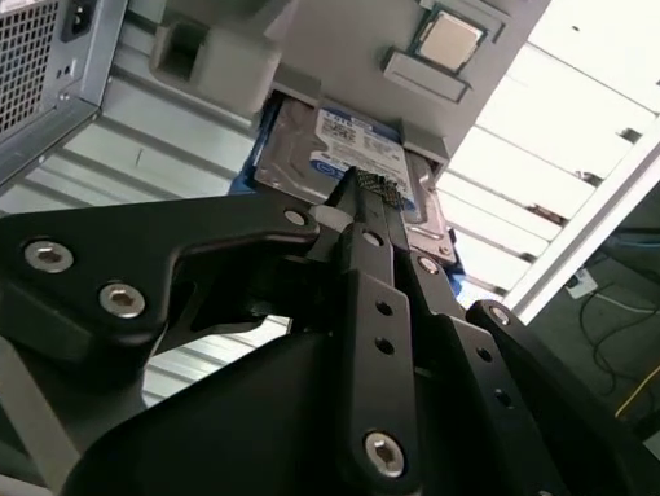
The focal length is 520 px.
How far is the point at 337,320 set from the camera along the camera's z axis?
9.3 cm

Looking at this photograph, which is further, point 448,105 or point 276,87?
point 448,105

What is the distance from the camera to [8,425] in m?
0.08

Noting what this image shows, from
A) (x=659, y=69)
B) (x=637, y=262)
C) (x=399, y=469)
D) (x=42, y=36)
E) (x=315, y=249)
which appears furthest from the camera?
(x=637, y=262)

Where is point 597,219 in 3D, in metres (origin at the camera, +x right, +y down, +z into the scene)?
(0.211, -0.022, 0.402)

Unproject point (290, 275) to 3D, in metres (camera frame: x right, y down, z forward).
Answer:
(-0.008, 0.006, 0.109)

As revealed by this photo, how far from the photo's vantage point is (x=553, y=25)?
0.32 metres

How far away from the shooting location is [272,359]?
0.265 ft

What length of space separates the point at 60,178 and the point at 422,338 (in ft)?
1.26

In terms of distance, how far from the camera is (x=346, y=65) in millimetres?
334

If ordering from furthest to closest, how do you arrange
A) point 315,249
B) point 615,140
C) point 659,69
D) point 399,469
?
point 615,140 > point 659,69 > point 315,249 > point 399,469

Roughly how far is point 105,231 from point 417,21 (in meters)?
0.29

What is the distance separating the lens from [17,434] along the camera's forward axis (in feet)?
0.26

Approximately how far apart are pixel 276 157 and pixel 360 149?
6.9 cm

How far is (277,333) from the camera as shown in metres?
0.48

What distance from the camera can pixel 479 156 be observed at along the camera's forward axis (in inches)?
14.78

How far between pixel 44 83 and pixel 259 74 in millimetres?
164

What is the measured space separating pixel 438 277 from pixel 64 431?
0.281 ft

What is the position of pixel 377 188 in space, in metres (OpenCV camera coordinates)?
(0.015, -0.019, 0.159)

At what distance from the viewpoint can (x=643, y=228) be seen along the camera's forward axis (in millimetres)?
1262

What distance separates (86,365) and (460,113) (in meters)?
0.33

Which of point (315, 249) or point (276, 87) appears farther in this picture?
point (276, 87)

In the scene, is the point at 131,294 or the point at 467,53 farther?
the point at 467,53
